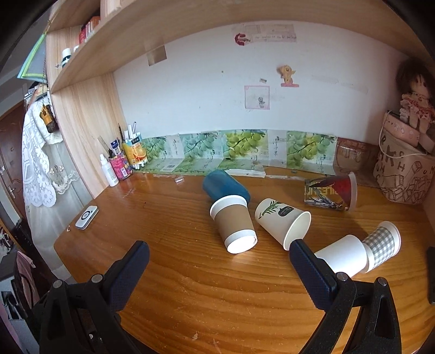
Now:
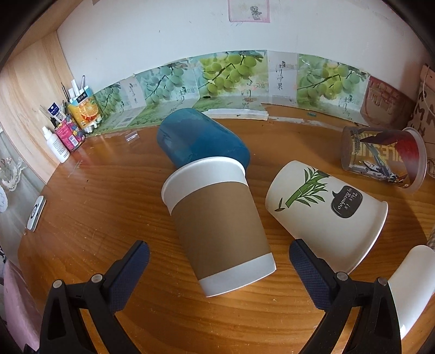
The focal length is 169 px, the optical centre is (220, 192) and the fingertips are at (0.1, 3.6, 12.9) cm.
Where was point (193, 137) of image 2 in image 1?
[223, 186]
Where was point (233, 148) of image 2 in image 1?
[242, 192]
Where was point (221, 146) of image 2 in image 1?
[236, 191]
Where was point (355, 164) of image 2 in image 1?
[307, 199]
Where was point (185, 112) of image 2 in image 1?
[217, 170]
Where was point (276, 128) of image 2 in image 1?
[269, 182]
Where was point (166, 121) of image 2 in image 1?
[208, 176]
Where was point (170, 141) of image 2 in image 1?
[211, 186]
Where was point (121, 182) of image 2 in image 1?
[175, 206]
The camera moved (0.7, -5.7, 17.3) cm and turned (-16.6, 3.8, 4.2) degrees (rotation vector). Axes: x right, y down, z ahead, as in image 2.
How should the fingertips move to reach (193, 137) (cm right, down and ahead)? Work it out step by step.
Same point in image 1: (223, 186)
Lens distortion: too large to triangulate
Depth ≈ 15.2 cm
Right of the camera ≈ -2.5 cm
Down from the camera ≈ -5.2 cm
From the fingertips = (right, down, depth) - fingertips = (-2.5, -5.2, 15.2) - (0.1, 3.6, 12.9) = (-2.6, -8.8, 2.3) cm
Would the fingertips close on that exact spot? no
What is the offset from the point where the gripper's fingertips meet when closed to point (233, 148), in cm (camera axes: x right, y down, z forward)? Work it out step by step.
Same point in image 1: (242, 192)
Lens distortion: small
With the camera's turn undone = (242, 192) rotated by (16.6, -3.8, -4.2) degrees = (229, 141)
Shift in y = 141 - 148 = -7 px, too small to triangulate
Depth ≈ 14.3 cm
Right of the camera = (x - centre x) · depth / focal length = (233 - 220) · 14.3 / 169 = 1.1 cm
Down from the camera = (y - centre y) · depth / focal length = (148 - 192) · 14.3 / 169 = -3.7 cm
From the fingertips = (right, down, depth) - fingertips = (1.1, -3.7, 14.3) - (0.1, 3.6, 12.9) = (1.0, -7.3, 1.4) cm
Would the fingertips close on that exact spot? no
